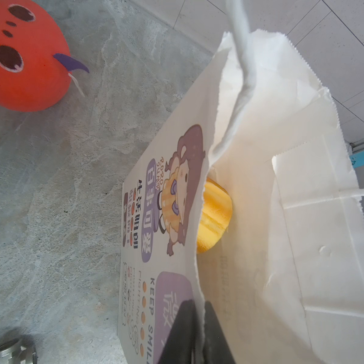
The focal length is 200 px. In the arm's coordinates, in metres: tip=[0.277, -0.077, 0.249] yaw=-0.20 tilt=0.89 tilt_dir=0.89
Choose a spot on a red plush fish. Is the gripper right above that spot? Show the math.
Red plush fish: at (8, 59)
Where the gripper would land: (165, 297)
Gap right in the picture ≈ -0.136 m
Gap up in the picture ≈ 0.210 m
Picture right, in the arm's axes = (cos(yaw), sin(yaw)) = (cos(-0.20), sin(-0.20)) = (0.980, -0.199)
Picture up, in the arm's axes = (-sin(yaw), cos(yaw)) = (0.199, 0.980)
Move = gap right · picture right + gap up · picture up = -0.136 · (0.980, -0.199) + 0.210 · (0.199, 0.980) = (-0.091, 0.233) m
New position = tip + move = (0.277, -0.077) + (-0.091, 0.233) = (0.186, 0.156) m
Length of the move = √((-0.091)² + 0.233²) = 0.250 m
Lined up (within 0.02 m)? 0.250 ≥ 0.02, so no
